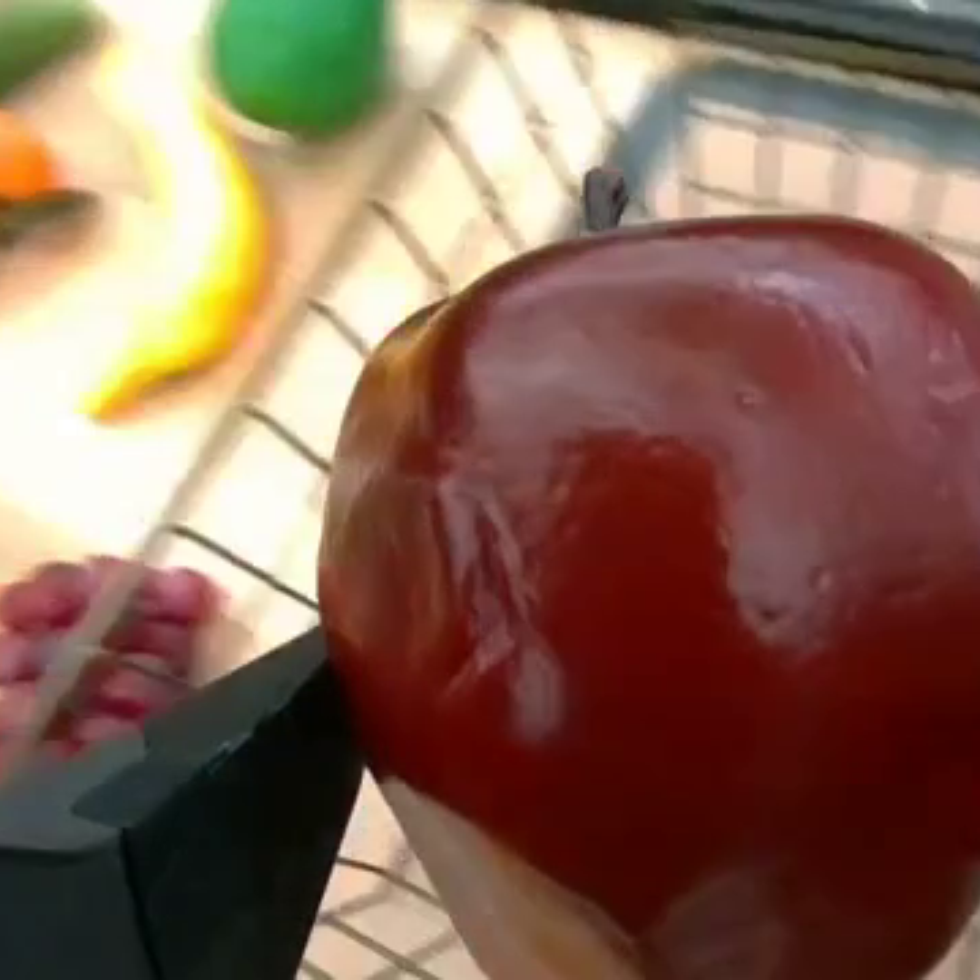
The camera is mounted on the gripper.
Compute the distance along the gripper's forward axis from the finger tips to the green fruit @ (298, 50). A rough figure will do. 11 inches.
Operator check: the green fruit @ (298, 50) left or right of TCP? Left.
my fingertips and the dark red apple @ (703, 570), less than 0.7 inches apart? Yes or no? No.
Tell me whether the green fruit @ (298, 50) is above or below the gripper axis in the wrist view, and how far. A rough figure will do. Up: 4 inches.
